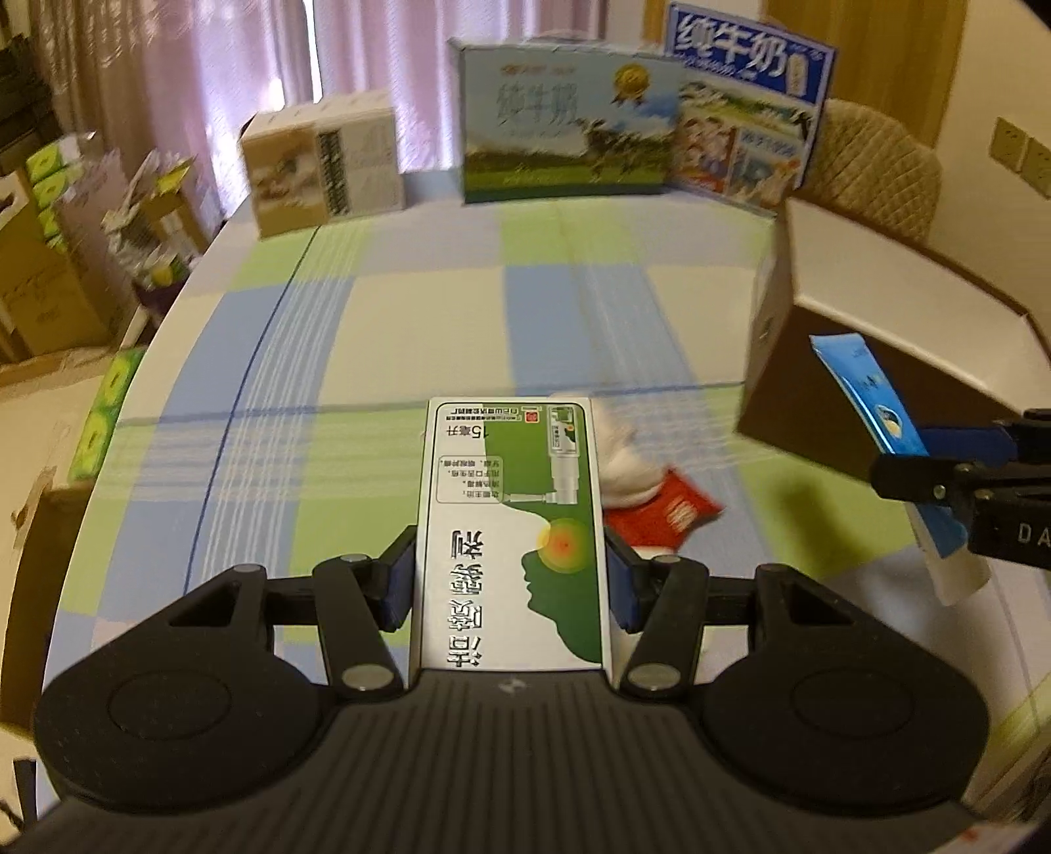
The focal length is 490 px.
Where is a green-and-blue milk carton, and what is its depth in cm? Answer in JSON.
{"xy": [565, 119], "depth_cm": 49.6}
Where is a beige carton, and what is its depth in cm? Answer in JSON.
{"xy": [322, 165], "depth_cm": 46.8}
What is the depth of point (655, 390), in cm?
36.5
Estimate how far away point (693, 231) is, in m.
0.543
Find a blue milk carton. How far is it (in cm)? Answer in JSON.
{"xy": [749, 106], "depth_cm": 49.8}
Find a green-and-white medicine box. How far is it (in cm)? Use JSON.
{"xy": [513, 526], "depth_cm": 13.5}
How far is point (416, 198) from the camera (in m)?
0.573
